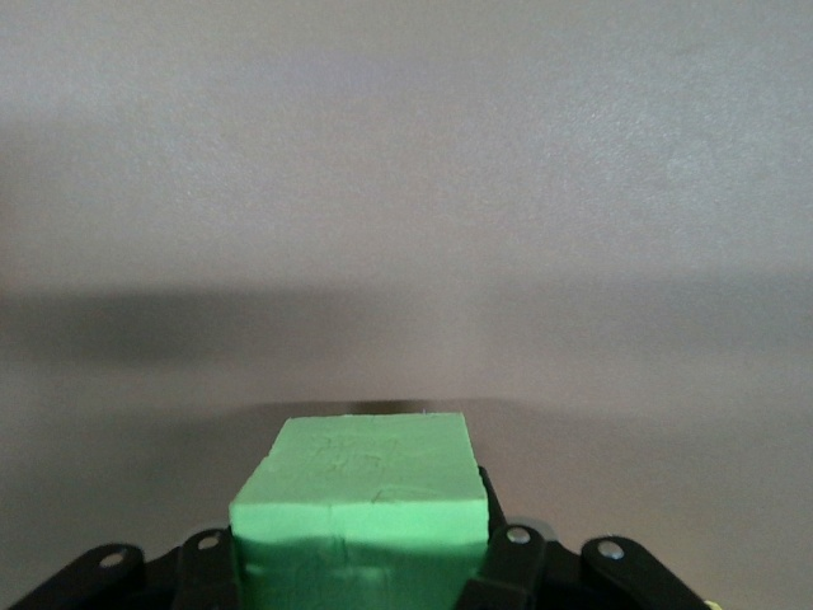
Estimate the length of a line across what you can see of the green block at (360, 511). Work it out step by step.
Actual size ≈ 5.7 cm
Opposite edges: (230, 511), (487, 511)
Size in pixels = 487 − 230 = 257 px
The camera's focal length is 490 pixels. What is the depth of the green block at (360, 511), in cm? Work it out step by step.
Distance from the camera = focal length × actual size / size in pixels = 490 × 5.7 / 257 = 10.9 cm
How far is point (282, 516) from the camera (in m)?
0.107
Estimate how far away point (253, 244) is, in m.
0.193
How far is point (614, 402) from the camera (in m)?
0.196
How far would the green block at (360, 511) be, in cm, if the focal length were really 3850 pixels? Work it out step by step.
Distance from the camera = focal length × actual size / size in pixels = 3850 × 5.7 / 257 = 85.4 cm
